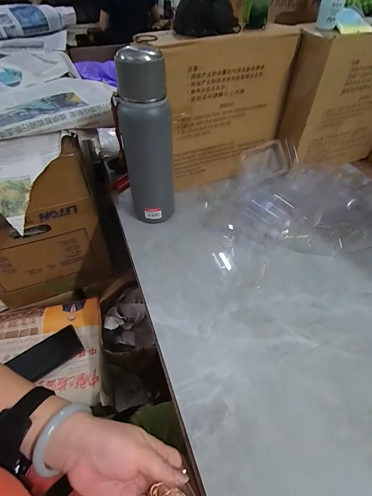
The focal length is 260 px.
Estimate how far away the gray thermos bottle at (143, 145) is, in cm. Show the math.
Edges: (133, 45), (157, 223)
Physical size: about 30.4 cm
Apparent size = sqrt((157 - 133)^2 + (223 - 45)^2) = 180 px
Depth = focal length * physical size / apparent size = 260 * 30.4 / 180 = 43.9 cm
